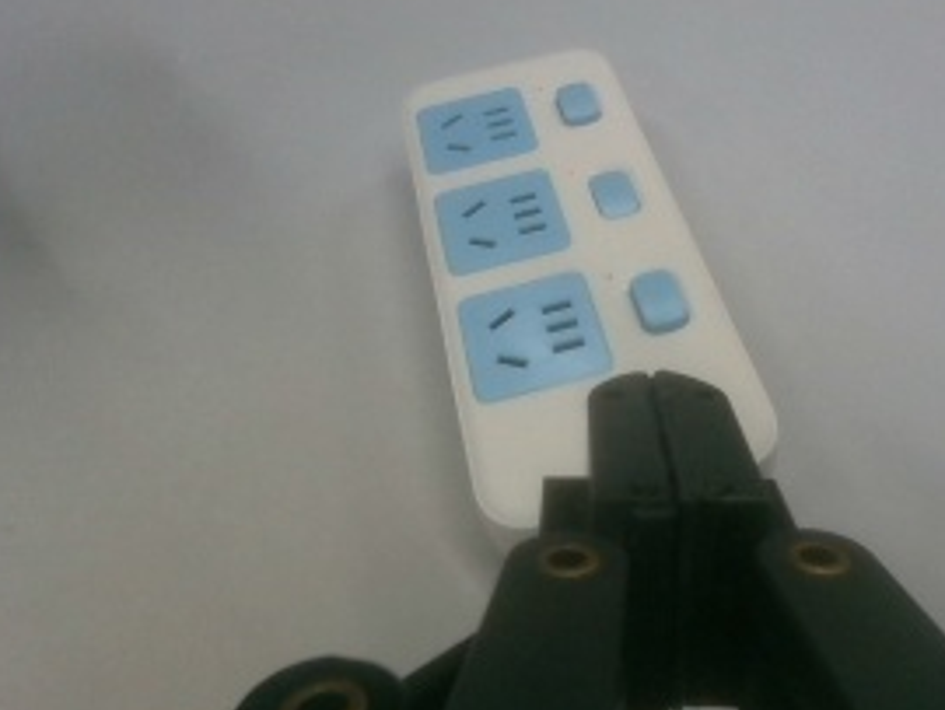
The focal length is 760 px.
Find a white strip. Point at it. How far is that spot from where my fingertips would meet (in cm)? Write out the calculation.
Where the fingertips would meet: at (643, 428), depth: about 11.2 cm
White strip: at (544, 264), depth: about 20.4 cm
Forward = object depth - fingertip depth = 20.4 - 11.2 = 9.2 cm
Right of the fingertips: about -1.9 cm
Down from the fingertips: about -3.9 cm
Straight-line distance = sqrt(forward^2 + right^2 + down^2) = sqrt(9.2^2 + (-1.9)^2 + (-3.9)^2) = 10.2 cm
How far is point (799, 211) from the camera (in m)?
0.257
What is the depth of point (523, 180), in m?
0.222
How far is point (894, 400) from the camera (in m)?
0.216
